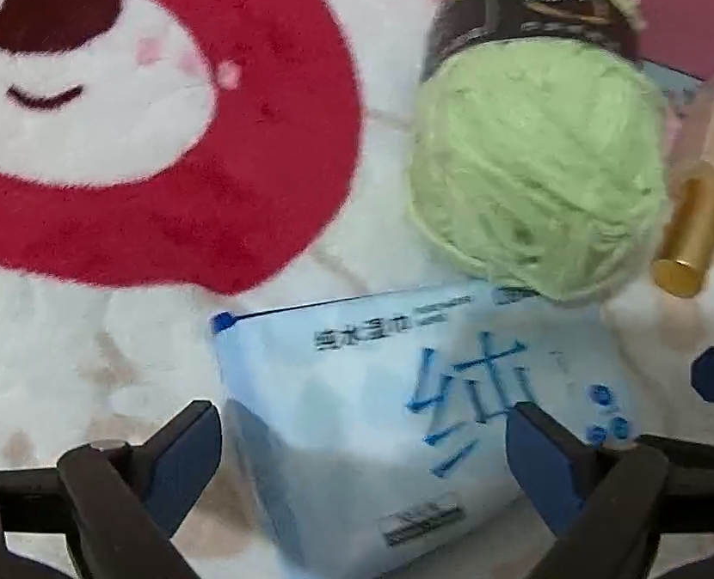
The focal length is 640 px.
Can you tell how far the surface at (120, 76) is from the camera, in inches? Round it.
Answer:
Its depth is about 8 in.
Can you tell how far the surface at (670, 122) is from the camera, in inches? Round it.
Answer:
Its depth is about 10 in.
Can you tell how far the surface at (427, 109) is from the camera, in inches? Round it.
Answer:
Its depth is about 6 in.
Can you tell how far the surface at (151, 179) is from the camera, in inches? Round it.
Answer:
Its depth is about 7 in.
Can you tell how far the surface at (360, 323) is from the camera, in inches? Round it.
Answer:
Its depth is about 6 in.
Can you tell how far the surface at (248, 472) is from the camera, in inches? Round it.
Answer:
Its depth is about 6 in.
